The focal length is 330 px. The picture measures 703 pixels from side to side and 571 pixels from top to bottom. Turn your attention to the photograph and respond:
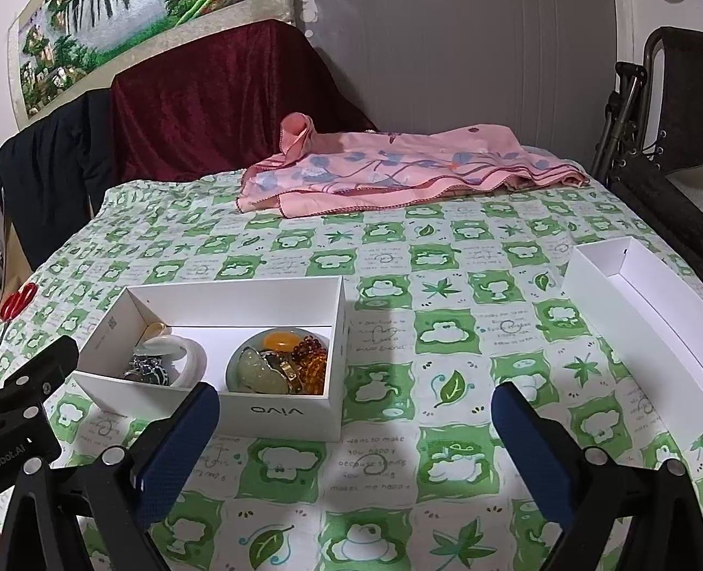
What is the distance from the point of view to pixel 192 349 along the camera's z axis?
8.95 inches

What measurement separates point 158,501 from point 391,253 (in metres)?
0.282

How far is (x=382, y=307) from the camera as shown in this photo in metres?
0.255

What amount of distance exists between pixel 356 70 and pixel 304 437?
74.2 centimetres

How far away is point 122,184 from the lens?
610mm

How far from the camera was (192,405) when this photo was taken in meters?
0.082

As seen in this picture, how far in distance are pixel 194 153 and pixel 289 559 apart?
66.5 cm

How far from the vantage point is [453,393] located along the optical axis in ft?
0.609

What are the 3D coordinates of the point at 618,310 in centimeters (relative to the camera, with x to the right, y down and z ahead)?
(19.1, 1.6, 18.2)

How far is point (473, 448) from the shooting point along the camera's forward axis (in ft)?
0.509

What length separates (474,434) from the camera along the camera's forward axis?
0.529 feet

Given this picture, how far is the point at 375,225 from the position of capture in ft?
1.171

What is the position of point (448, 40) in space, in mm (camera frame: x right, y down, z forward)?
(212, -545, 570)

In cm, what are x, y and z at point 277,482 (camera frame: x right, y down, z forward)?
(-4.0, 10.4, 15.1)

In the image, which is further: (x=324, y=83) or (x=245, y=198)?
(x=324, y=83)

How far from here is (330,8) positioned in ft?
1.819

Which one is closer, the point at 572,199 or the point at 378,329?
the point at 378,329

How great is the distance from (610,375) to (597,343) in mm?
31

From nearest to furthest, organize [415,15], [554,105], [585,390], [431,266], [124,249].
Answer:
[585,390], [431,266], [124,249], [415,15], [554,105]

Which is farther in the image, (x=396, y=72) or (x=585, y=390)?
(x=396, y=72)

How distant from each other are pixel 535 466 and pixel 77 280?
510mm

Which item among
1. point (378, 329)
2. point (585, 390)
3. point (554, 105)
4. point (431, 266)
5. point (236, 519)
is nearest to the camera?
point (236, 519)

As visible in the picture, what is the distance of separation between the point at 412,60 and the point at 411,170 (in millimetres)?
398
